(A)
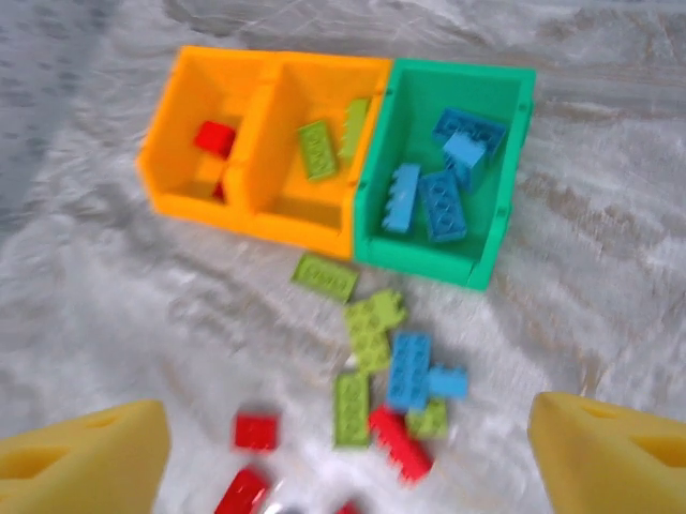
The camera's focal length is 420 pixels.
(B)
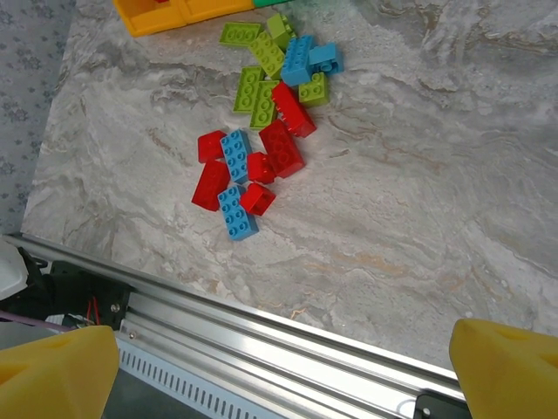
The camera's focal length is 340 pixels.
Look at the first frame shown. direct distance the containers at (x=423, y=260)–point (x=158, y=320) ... 309 millimetres.
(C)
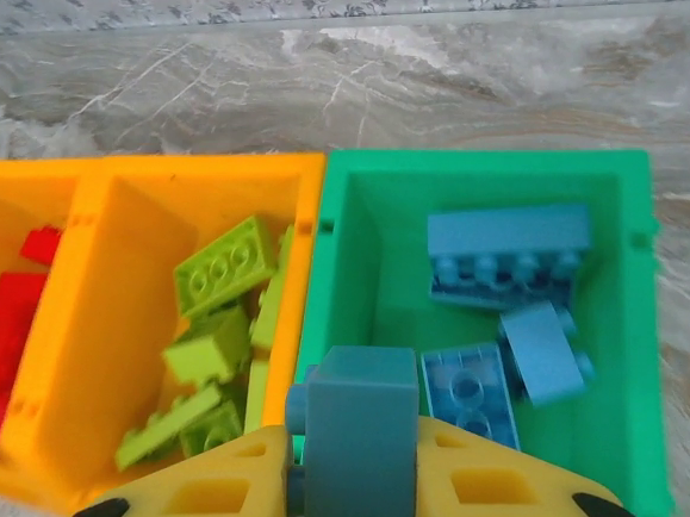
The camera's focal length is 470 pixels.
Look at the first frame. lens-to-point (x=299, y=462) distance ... 393 millimetres.
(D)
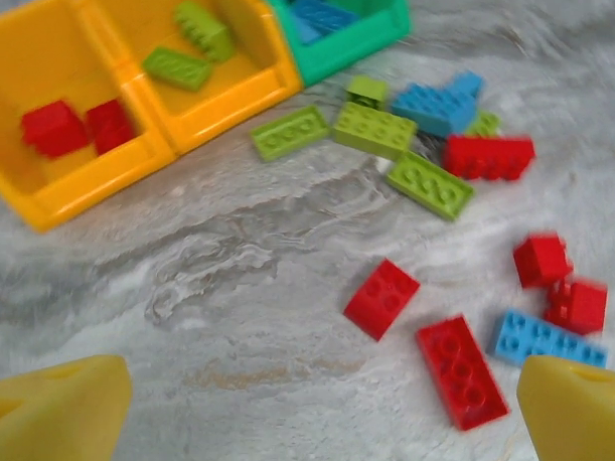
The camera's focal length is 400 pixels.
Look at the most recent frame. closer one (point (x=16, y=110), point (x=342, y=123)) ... Point (x=342, y=123).
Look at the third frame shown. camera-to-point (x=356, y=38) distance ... 314 millimetres.
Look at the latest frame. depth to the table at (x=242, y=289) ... 298 millimetres.
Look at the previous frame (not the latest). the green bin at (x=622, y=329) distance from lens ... 153 millimetres.
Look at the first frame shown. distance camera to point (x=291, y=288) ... 436 millimetres.
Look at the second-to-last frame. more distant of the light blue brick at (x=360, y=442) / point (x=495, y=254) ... Point (x=495, y=254).
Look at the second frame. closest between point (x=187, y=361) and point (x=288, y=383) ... Point (x=288, y=383).
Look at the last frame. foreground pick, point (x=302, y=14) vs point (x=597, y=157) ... Point (x=597, y=157).
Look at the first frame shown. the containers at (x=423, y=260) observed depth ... 361 millimetres.
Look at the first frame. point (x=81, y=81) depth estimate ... 604 millimetres.
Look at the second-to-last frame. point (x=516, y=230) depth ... 187 millimetres.
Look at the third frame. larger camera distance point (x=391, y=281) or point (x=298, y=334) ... Point (x=391, y=281).
